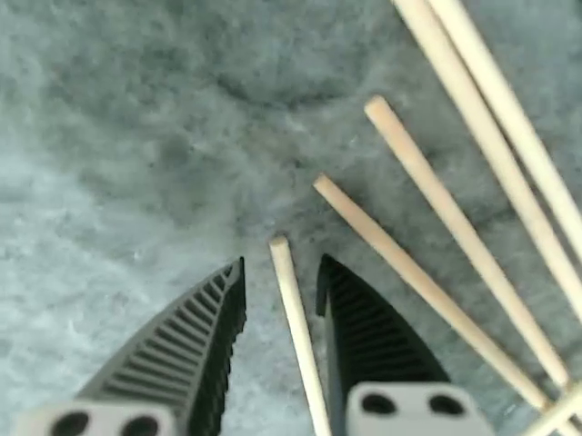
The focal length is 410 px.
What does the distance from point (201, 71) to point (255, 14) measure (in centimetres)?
2.0

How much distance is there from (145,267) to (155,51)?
0.220 feet

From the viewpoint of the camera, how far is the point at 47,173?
11.8cm

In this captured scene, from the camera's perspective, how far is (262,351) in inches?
6.24

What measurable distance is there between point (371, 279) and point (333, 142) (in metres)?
0.05

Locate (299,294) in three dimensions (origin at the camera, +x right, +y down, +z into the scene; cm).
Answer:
(0.3, 2.7, 14.7)

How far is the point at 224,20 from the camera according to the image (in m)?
0.10

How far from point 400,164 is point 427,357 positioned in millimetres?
61

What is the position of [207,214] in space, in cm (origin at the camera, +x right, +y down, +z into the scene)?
(-2.6, -0.2, 12.8)

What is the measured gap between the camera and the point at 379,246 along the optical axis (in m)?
0.14

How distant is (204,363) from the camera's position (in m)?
0.09

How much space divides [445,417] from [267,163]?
0.08m

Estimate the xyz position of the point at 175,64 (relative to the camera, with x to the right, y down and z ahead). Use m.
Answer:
(-0.030, -0.040, 0.107)

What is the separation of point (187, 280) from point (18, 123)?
6.6 centimetres

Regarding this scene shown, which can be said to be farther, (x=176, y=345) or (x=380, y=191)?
(x=380, y=191)

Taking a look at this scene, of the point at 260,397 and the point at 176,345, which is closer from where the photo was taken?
the point at 176,345

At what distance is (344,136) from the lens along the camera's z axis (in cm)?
12.1

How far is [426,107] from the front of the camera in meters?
0.12

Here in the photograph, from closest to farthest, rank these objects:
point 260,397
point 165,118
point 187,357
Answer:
point 187,357, point 165,118, point 260,397

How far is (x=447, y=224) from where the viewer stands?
5.45 inches

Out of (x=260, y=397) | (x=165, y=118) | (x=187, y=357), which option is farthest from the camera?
(x=260, y=397)

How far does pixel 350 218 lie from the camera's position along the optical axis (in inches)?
5.29

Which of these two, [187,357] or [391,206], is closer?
[187,357]
